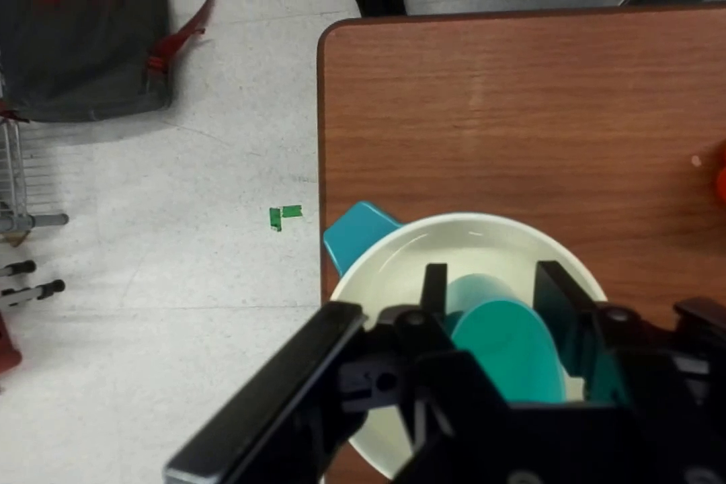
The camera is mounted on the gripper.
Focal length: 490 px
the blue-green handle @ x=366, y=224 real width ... 0.018 meters
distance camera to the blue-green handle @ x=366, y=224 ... 0.214 meters
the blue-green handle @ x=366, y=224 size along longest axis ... 0.031 meters
